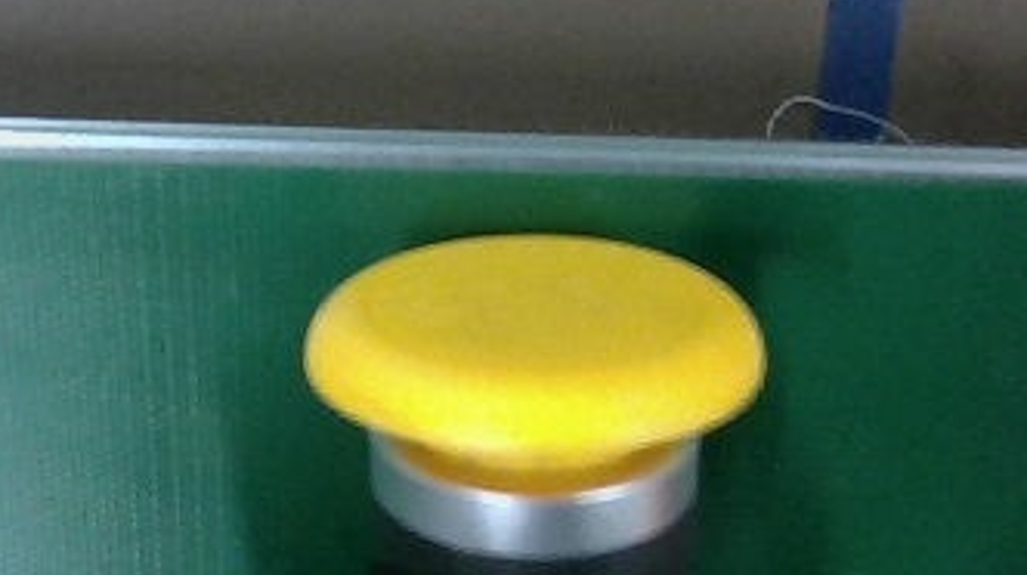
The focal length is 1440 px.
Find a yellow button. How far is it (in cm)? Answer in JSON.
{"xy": [536, 360], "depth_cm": 13.0}
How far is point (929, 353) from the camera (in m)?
0.14
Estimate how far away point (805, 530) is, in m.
0.15
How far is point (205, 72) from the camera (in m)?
0.21
